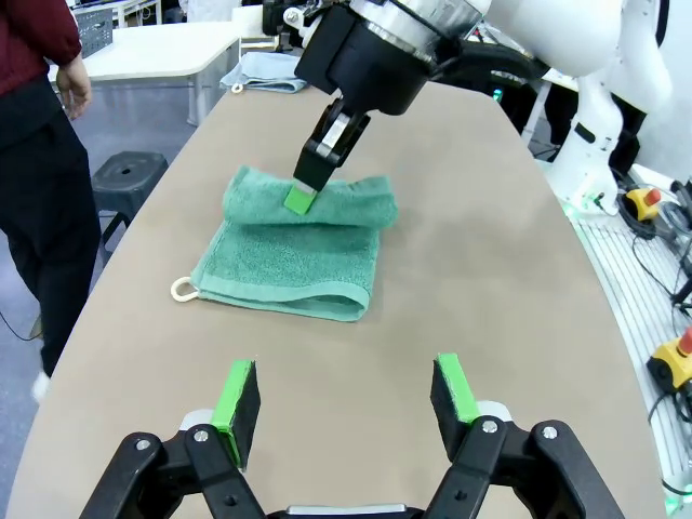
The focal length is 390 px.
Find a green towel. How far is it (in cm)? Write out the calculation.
Location: (297, 237)
Edge pixels: (220, 228), (377, 251)
Span in pixels = √((377 − 220)² + (251 − 228)²) = 159 px
True span ≈ 17.7 cm
Distance from the camera = focal length × true span ÷ span in pixels = 390 × 17.7 ÷ 159 = 43.4 cm
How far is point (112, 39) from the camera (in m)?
1.056
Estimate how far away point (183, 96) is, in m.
2.694
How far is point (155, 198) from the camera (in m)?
0.458
